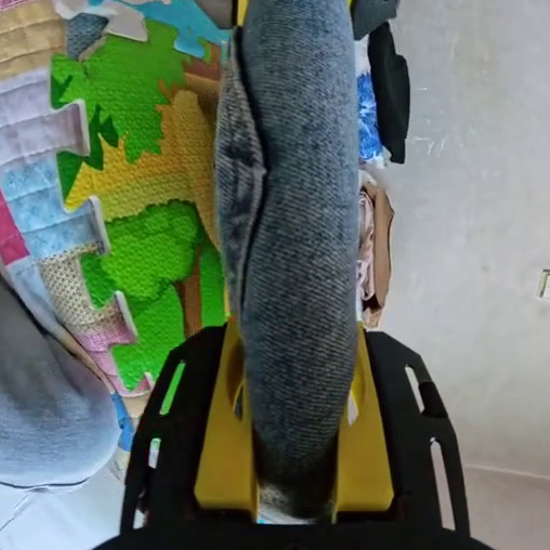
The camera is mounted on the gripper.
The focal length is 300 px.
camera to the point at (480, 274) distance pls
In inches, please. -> roughly 48.2 inches
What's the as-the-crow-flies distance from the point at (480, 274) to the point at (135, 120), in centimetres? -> roughly 145.0 centimetres
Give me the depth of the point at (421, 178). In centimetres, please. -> roughly 123.6 centimetres
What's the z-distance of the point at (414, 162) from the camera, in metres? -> roughly 1.228 metres
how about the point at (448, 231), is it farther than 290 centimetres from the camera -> no
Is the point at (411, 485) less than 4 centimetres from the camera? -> no
